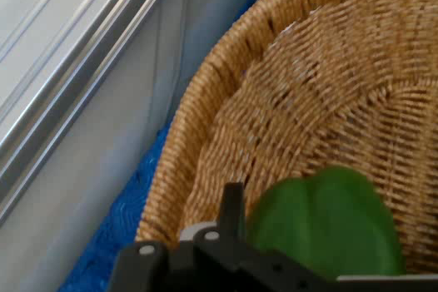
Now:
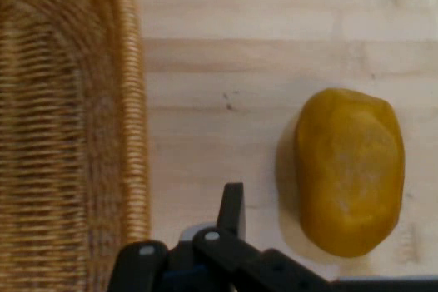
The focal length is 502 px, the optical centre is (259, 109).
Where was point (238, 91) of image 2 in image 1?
out of view
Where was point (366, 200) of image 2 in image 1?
out of view
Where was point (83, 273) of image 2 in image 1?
out of view
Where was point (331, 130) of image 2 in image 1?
out of view
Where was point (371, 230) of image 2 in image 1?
out of view
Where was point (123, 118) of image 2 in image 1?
out of view
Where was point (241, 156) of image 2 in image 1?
out of view
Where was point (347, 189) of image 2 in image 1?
out of view
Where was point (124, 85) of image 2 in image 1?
out of view
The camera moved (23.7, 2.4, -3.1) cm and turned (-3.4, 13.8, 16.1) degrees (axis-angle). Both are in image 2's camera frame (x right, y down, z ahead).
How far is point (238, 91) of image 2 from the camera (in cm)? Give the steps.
Match in image 1: out of view, so can't triangulate
Estimated depth ≈ 32.2 cm
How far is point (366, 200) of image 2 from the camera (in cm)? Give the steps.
Match in image 1: out of view, so can't triangulate
Estimated depth ≈ 25.7 cm
